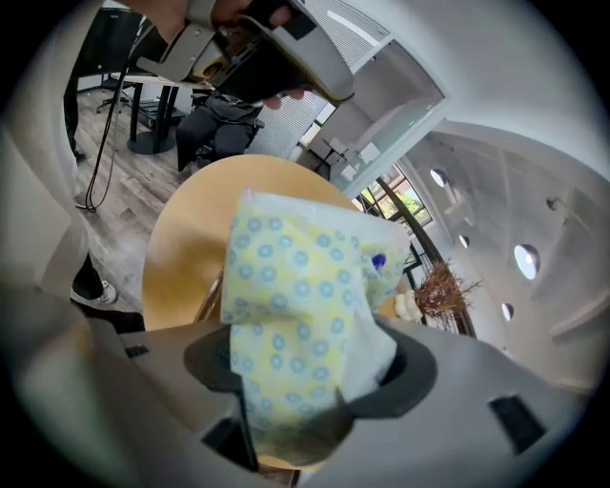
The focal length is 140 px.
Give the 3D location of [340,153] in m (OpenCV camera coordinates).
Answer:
(0.755, -1.810, 2.652)

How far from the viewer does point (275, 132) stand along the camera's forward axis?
1321mm

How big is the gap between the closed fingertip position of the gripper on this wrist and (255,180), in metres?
0.330

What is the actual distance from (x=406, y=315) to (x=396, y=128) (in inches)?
78.55

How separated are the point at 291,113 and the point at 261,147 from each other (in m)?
0.498

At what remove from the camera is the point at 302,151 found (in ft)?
11.359

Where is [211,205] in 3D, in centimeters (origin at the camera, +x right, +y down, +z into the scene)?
(-16.5, -6.4, 22.4)

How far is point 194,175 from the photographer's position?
23.2cm

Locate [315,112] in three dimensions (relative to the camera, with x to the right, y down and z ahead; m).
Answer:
(0.116, -1.266, 1.132)

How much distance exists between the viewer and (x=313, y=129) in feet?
11.212

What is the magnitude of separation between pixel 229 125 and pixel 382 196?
16.357ft

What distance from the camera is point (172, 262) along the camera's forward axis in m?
0.145

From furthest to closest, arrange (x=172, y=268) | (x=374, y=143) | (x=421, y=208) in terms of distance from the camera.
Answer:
1. (x=421, y=208)
2. (x=374, y=143)
3. (x=172, y=268)

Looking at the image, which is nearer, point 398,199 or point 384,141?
point 398,199

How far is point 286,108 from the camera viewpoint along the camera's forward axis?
113.5 cm

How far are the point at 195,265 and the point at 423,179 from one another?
519.0cm

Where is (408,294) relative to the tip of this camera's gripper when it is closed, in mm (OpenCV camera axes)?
(353, 125, 293)

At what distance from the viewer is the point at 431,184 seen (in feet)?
10.939

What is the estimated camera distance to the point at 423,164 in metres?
3.048

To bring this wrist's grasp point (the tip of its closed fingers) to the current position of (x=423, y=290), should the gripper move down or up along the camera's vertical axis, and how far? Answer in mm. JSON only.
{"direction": "down", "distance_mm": 99}

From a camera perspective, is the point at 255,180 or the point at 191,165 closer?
the point at 255,180

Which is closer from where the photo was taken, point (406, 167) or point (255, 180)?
point (255, 180)

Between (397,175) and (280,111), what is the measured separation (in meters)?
4.435

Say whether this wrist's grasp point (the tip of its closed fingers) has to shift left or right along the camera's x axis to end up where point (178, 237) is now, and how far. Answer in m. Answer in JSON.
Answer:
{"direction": "left", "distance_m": 0.170}

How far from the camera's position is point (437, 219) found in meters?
4.111

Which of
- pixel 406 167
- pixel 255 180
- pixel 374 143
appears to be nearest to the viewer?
pixel 255 180

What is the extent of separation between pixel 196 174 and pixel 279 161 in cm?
31.8
